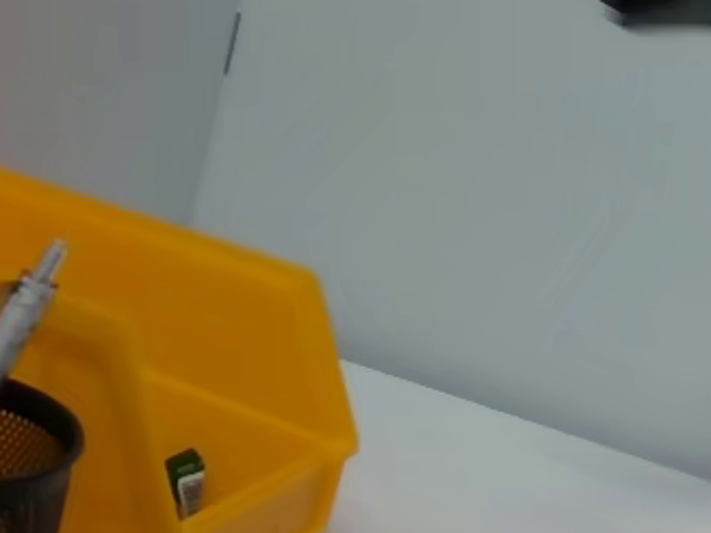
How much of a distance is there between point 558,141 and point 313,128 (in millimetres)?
167

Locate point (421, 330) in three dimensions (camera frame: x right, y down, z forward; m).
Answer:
(0.044, 0.043, 0.884)

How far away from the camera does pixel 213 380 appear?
0.538 meters

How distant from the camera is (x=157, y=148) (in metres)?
0.852

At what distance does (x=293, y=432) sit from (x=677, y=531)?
0.910 feet

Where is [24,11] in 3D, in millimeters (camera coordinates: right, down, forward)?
(-167, -129, 665)

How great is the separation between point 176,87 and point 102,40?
0.354 ft

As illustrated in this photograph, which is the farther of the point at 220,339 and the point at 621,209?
the point at 621,209

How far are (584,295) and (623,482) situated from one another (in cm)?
13.1

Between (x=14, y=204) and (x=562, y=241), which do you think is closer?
(x=14, y=204)

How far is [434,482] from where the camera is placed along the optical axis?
695 mm

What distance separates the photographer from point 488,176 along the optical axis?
85.9 cm

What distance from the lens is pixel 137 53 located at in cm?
78.8

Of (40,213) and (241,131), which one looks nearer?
(40,213)

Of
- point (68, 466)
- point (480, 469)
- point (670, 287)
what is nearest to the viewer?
point (68, 466)

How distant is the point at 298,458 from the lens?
1.701 ft

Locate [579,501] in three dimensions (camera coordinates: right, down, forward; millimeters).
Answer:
(121, 126, 718)

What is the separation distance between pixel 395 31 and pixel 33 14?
0.273 m

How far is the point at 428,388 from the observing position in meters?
0.859

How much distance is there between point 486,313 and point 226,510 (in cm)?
45.6

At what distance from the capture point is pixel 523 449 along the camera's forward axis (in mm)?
784

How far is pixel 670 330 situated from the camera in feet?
2.730

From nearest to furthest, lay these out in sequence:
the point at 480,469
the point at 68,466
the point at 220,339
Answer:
1. the point at 68,466
2. the point at 220,339
3. the point at 480,469
